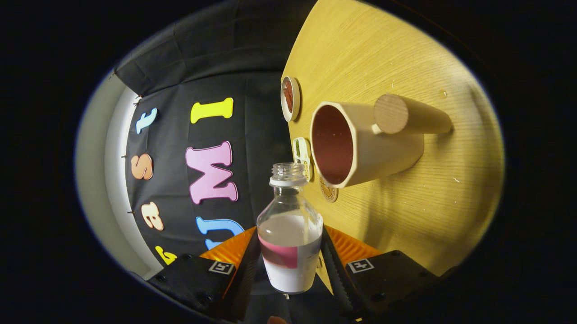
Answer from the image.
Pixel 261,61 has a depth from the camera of 717 millimeters.
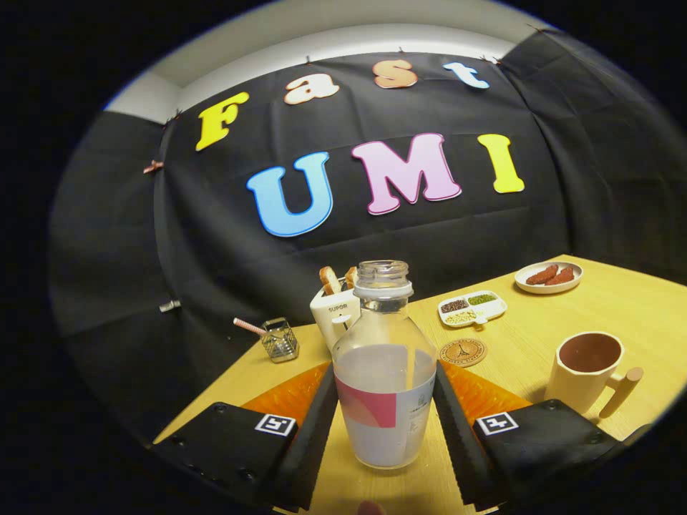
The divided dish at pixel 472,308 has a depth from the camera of 463 millimeters.
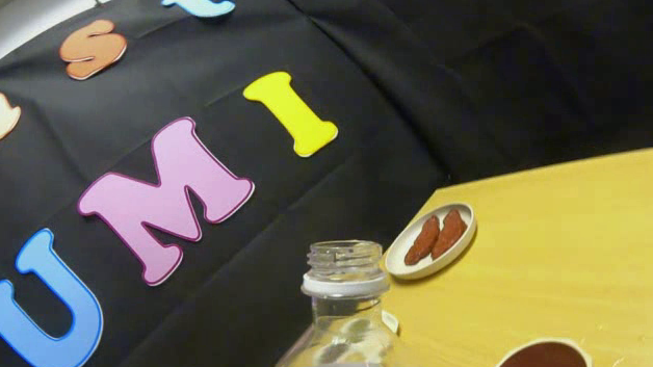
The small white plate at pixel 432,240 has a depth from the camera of 642 millimeters.
